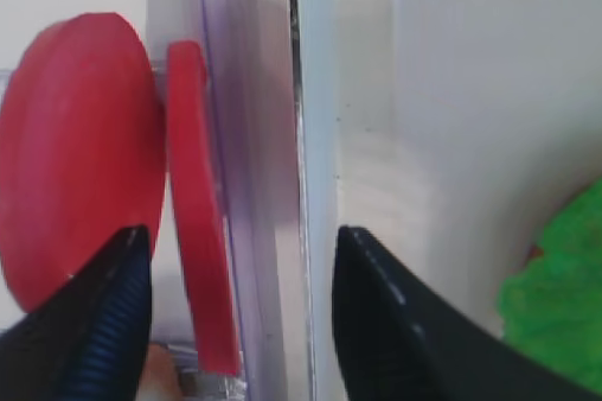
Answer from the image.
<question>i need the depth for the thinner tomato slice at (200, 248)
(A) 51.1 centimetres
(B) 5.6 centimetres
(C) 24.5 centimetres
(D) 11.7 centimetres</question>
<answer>D</answer>
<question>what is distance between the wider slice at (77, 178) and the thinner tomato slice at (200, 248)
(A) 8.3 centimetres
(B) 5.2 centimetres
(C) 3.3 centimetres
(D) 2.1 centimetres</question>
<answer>C</answer>
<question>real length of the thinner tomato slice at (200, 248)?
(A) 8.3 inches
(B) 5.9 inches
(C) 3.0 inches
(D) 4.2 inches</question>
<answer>C</answer>
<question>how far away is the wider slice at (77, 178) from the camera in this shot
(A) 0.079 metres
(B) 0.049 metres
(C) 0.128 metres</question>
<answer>C</answer>
